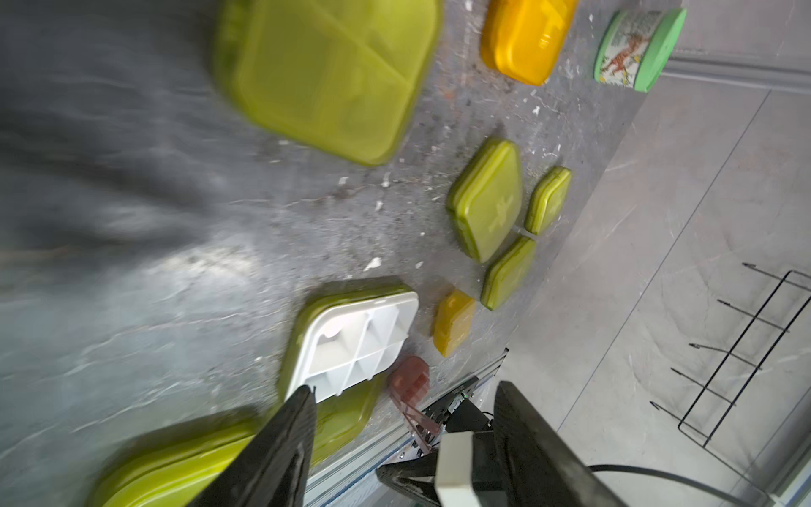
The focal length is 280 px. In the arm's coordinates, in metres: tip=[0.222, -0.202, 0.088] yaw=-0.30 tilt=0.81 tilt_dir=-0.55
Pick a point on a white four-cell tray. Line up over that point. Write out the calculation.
White four-cell tray: pixel (356, 336)
Where the gripper would land: (291, 282)
Offset right in the picture ≈ 0.020 m
Offset up in the picture ≈ -0.043 m
Picture right, in the arm's axes = (cos(yaw), sin(yaw)) = (cos(-0.30), sin(-0.30)) = (0.955, -0.296)
Picture up, in the arm's axes = (-sin(yaw), cos(yaw)) = (0.296, 0.955)
Move = offset right × picture right + offset up × picture up = 0.020 × (0.955, -0.296) + (-0.043) × (0.296, 0.955) = (0.006, -0.047) m
Goal = tip + move = (0.222, -0.202) + (0.006, -0.047) = (0.228, -0.249) m
Distance to move = √(0.006² + (-0.047)²) = 0.047 m
Lined up before moving (within 0.02 m)? 0.047 ≥ 0.02, so no
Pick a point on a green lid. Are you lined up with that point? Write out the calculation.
Green lid: pixel (508, 271)
Where the gripper would land: (291, 282)
Offset right in the picture ≈ 0.233 m
Offset up in the picture ≈ -0.135 m (as if seen from straight overhead; perspective puts the point's pixel above the landing spot)
Picture right, in the arm's axes = (cos(yaw), sin(yaw)) = (cos(-0.30), sin(-0.30)) = (0.955, -0.296)
Picture up, in the arm's axes = (-sin(yaw), cos(yaw)) = (0.296, 0.955)
Move = offset right × picture right + offset up × picture up = 0.233 × (0.955, -0.296) + (-0.135) × (0.296, 0.955) = (0.183, -0.198) m
Goal = tip + move = (0.222, -0.202) + (0.183, -0.198) = (0.405, -0.400) m
Distance to move = √(0.183² + (-0.198)²) = 0.270 m
Lined up (within 0.02 m)? 0.270 ≥ 0.02, so no
